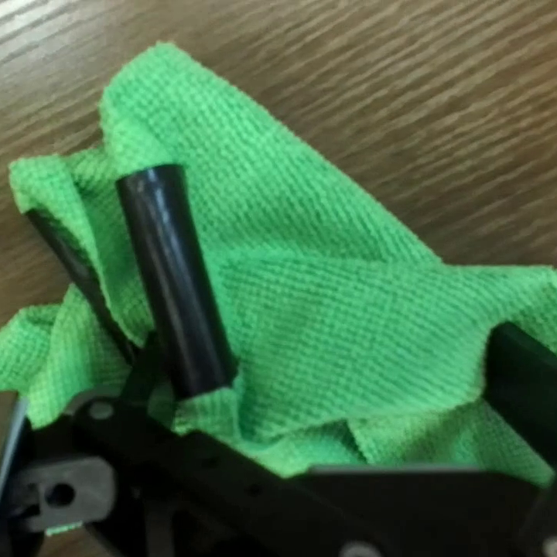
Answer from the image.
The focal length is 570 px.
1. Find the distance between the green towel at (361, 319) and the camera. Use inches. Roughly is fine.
Around 6 inches.
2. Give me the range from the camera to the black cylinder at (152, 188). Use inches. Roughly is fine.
Around 5 inches.
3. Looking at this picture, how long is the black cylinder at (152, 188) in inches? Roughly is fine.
Around 2 inches.
